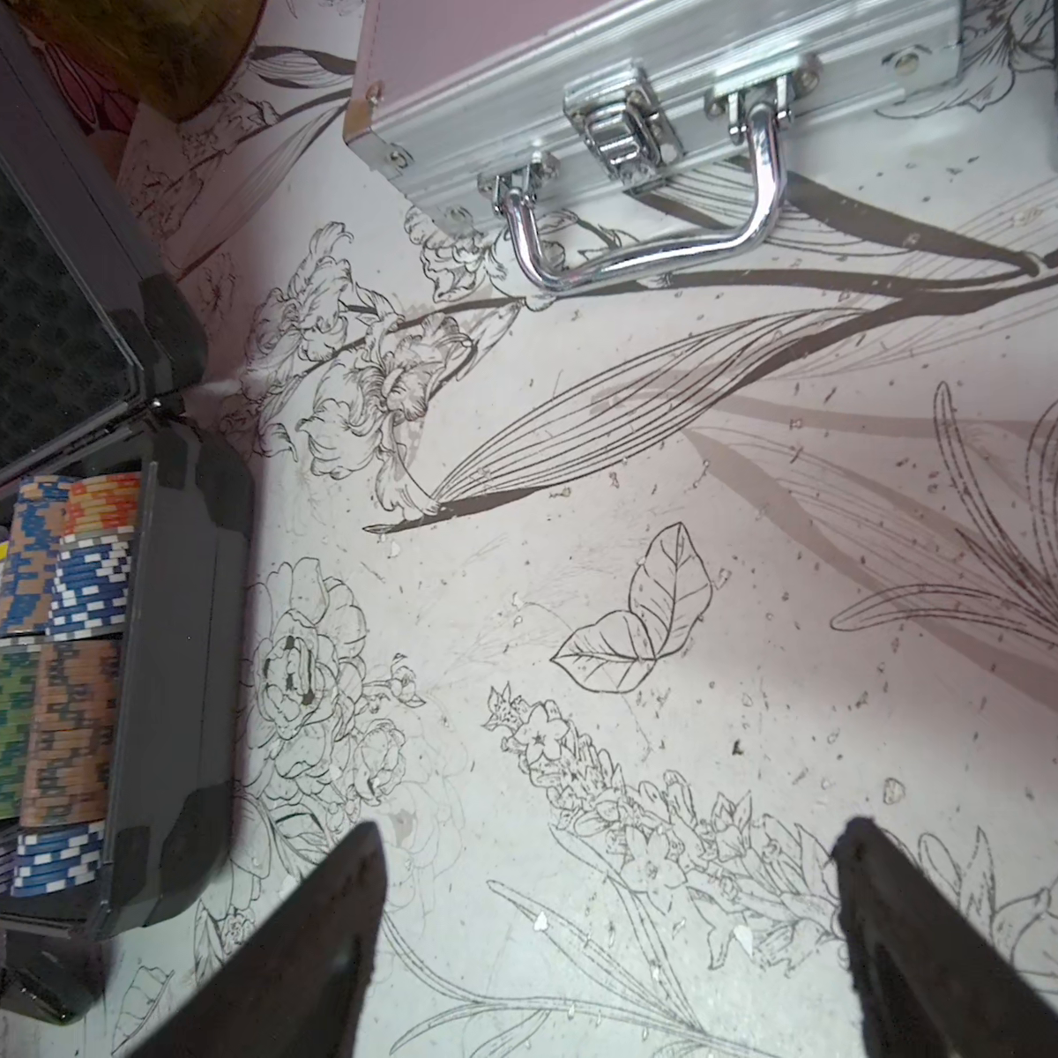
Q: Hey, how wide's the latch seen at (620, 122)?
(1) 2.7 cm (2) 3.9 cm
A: (1) 2.7 cm
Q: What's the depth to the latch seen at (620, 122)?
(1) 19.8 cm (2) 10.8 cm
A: (1) 19.8 cm
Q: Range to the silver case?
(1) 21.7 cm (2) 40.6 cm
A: (1) 21.7 cm
